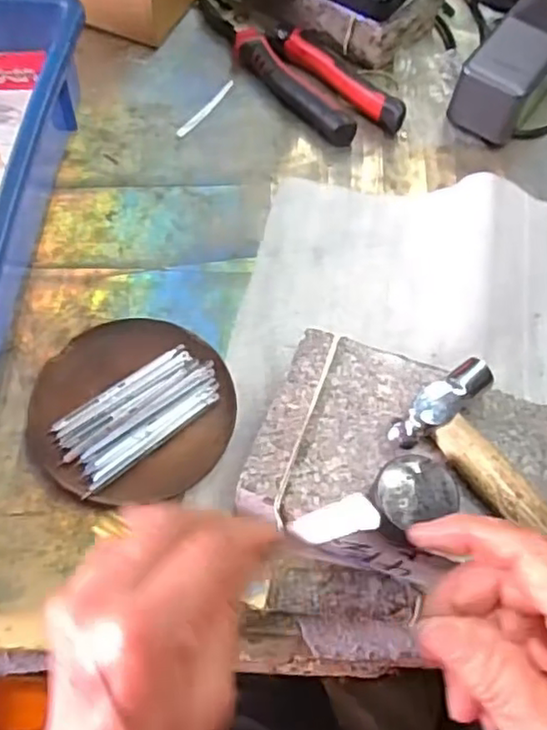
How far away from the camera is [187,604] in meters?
0.223

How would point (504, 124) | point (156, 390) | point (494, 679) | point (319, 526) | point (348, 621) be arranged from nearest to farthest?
1. point (494, 679)
2. point (319, 526)
3. point (348, 621)
4. point (156, 390)
5. point (504, 124)

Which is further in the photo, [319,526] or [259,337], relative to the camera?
[259,337]

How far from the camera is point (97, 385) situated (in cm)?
39.3

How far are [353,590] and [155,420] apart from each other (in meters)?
0.143

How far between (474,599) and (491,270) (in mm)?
252

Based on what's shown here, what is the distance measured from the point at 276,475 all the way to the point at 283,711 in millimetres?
184

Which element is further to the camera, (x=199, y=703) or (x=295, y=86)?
(x=295, y=86)

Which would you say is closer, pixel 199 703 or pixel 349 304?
pixel 199 703

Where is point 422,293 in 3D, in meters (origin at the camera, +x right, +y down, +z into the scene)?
(0.099, -0.048, 0.442)

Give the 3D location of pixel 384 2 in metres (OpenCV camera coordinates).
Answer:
(0.084, -0.273, 0.500)

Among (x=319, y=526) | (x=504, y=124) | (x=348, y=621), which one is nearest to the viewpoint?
(x=319, y=526)

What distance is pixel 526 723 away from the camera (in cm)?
20.8

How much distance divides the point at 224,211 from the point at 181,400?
15.8 centimetres

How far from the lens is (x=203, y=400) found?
0.392 meters

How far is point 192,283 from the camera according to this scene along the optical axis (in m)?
0.446

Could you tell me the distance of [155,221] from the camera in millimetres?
467

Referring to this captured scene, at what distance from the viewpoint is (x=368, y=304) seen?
44.3 cm

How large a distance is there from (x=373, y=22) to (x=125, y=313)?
30.4 centimetres

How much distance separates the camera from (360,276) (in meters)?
0.453

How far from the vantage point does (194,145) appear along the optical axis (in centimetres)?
50.6

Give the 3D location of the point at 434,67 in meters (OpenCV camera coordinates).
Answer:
(0.134, -0.248, 0.555)

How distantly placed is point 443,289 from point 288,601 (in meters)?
0.222
